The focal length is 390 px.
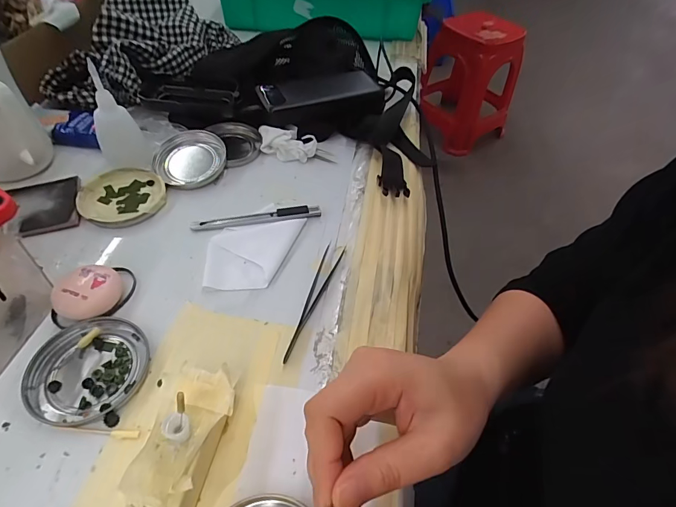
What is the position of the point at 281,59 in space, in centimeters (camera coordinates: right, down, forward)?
(-8.7, -30.0, 60.5)

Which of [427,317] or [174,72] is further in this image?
[427,317]

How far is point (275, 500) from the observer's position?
9.34 inches

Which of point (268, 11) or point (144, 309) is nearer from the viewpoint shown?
point (144, 309)

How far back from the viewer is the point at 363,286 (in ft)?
1.132

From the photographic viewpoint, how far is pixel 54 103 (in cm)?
47.0

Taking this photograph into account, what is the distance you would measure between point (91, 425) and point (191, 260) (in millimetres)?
148

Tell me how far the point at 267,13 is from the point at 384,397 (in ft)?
2.290

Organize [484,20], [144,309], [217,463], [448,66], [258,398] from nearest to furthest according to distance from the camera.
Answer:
[217,463] → [258,398] → [144,309] → [484,20] → [448,66]

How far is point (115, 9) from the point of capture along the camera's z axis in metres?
0.550

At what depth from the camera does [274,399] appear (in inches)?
11.04

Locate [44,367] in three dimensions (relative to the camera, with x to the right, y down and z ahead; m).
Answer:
(-0.213, 0.083, 0.284)

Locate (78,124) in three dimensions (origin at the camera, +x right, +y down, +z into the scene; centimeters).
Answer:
(-30.2, -15.0, 45.4)

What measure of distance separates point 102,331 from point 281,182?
0.226m

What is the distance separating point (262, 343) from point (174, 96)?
1.126 ft

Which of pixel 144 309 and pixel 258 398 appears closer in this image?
pixel 258 398

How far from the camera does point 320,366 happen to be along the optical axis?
0.986ft

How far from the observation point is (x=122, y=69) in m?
0.454

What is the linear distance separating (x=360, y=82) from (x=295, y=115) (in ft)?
0.315

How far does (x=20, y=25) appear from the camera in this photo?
472 mm

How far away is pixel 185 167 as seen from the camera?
0.434m

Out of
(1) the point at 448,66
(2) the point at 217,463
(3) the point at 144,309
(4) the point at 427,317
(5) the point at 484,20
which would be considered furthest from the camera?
(1) the point at 448,66

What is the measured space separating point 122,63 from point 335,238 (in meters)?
0.327
